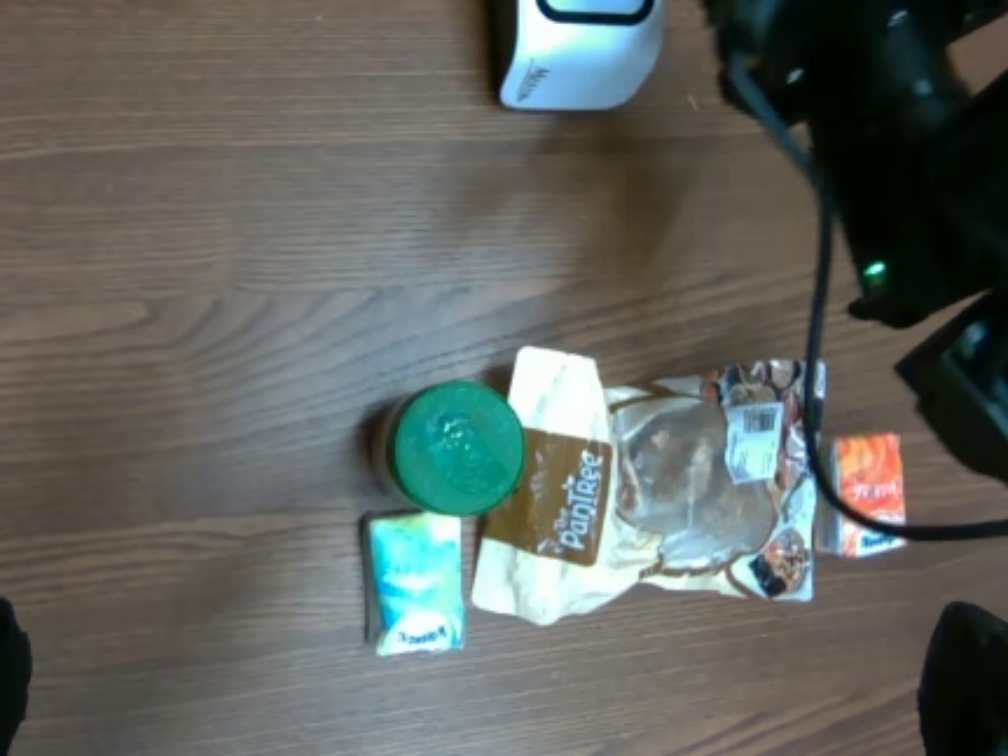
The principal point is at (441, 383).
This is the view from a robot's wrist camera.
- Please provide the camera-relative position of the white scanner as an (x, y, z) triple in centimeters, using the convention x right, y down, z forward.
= (7.8, -21.0, 42.4)
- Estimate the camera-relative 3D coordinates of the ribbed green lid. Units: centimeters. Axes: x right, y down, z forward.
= (1.0, 2.6, 36.9)
